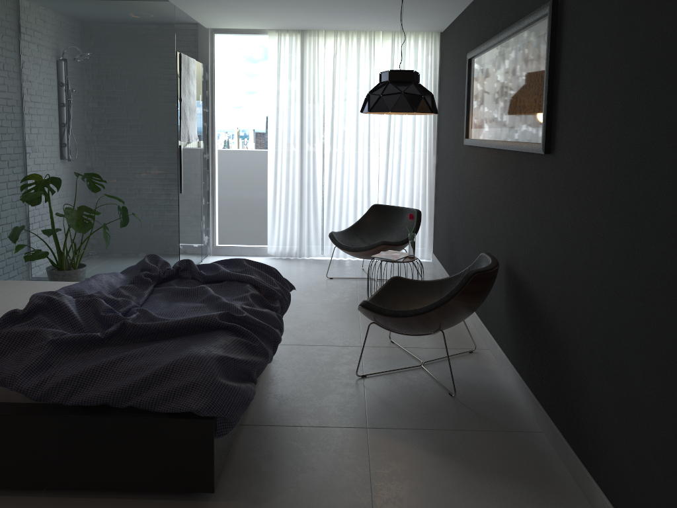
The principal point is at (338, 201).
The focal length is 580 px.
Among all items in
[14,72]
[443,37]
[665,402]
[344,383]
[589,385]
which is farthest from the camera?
[443,37]

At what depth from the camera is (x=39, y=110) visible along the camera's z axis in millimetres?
5260

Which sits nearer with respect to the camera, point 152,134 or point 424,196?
point 152,134

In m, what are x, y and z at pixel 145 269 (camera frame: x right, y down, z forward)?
(-1.12, 0.39, 3.40)

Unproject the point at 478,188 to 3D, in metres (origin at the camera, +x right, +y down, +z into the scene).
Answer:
(1.04, -0.10, 4.35)

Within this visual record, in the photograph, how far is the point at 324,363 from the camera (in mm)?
3608

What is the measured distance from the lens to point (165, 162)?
5.30m

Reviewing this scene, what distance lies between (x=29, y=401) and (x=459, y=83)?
4081 mm

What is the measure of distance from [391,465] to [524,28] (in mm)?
2361

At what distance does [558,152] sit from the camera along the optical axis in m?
2.72

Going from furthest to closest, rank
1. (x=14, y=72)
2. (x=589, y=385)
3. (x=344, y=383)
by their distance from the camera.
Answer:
(x=14, y=72) > (x=344, y=383) > (x=589, y=385)

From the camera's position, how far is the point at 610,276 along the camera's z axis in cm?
217

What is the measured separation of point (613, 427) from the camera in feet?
6.96

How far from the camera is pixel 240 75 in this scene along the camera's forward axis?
253 inches

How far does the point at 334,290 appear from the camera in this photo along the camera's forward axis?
528cm

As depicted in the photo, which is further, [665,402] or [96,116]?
[96,116]

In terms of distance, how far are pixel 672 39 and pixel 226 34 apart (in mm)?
5285

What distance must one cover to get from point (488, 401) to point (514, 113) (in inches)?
64.3

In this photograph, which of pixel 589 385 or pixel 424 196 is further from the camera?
pixel 424 196

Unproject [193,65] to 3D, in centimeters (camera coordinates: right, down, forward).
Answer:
(-142, -133, 572)

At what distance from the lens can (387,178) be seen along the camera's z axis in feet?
20.9

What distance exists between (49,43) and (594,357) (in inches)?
198

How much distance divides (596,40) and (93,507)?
266cm
